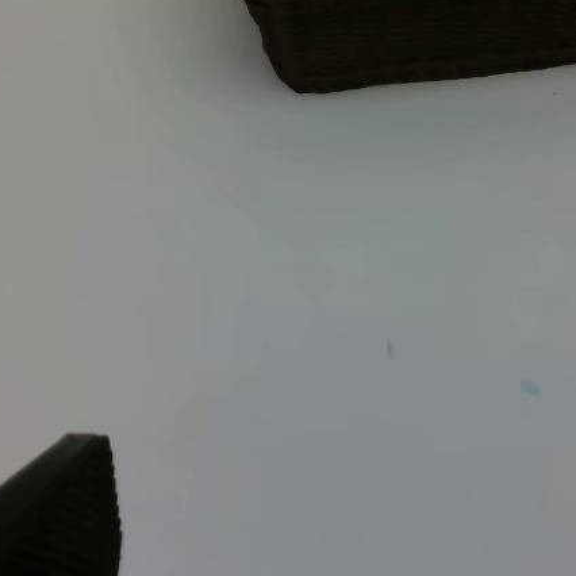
1. Relative to the gripper, how far over to the left or right is the dark brown basket @ (456, 23)?
1. 6 centimetres to the left
2. 6 centimetres to the right
2
2. how far ahead along the gripper direction is the dark brown basket @ (456, 23)
1. 59 centimetres
2. 83 centimetres
3. 117 centimetres
4. 42 centimetres
4
3. Seen from my wrist camera, is the dark brown basket @ (456, 23) above or below my line, and how far? Answer in cm. Roughly is fine.
1 centimetre up.
